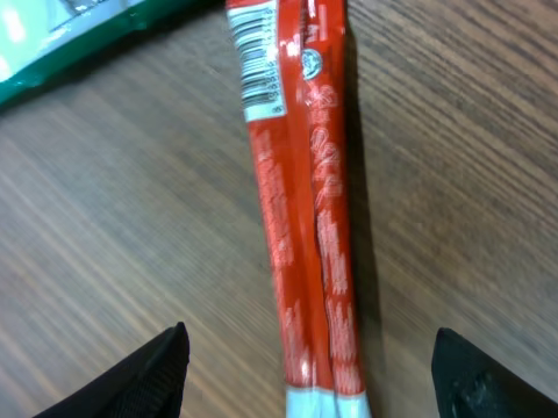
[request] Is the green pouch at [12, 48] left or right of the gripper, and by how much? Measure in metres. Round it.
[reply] 0.11 metres to the left.
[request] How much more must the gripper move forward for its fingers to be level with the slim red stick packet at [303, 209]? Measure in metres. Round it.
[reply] I'd say 0.03 metres.
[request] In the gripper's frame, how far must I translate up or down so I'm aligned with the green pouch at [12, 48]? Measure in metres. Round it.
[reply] The gripper should go 0.07 metres up.
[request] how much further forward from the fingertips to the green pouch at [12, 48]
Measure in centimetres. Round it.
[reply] The green pouch at [12, 48] is 7 centimetres ahead.
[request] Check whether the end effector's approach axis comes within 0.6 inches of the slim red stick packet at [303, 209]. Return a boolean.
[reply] False
